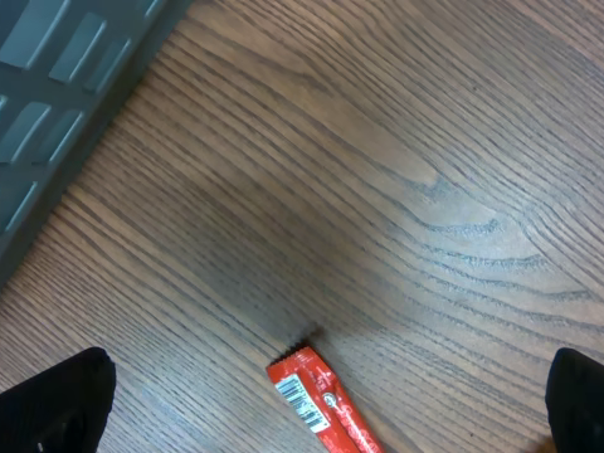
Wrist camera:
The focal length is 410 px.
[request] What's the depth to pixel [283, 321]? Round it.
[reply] 22 cm
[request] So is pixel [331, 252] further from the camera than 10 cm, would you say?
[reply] yes
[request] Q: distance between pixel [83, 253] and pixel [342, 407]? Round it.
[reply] 16 cm
